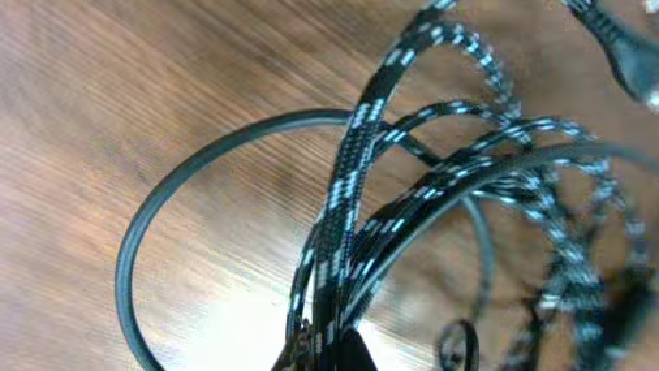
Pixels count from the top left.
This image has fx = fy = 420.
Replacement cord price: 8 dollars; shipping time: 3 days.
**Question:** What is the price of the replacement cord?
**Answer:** The replacement cord costs 8 dollars.

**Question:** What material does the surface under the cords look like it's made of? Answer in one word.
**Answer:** Wood

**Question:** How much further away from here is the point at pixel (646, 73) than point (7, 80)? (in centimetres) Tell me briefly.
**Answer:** Close to 5.0cm.

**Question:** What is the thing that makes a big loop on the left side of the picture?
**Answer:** a plain dark cable

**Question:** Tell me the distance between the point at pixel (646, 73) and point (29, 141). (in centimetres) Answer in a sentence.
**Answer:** It's about 23.0cm.

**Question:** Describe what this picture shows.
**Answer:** A bundle of black cords, some with a light speckled pattern and some plain, lies looped over a brown wood-look surface with a bright glare on it.

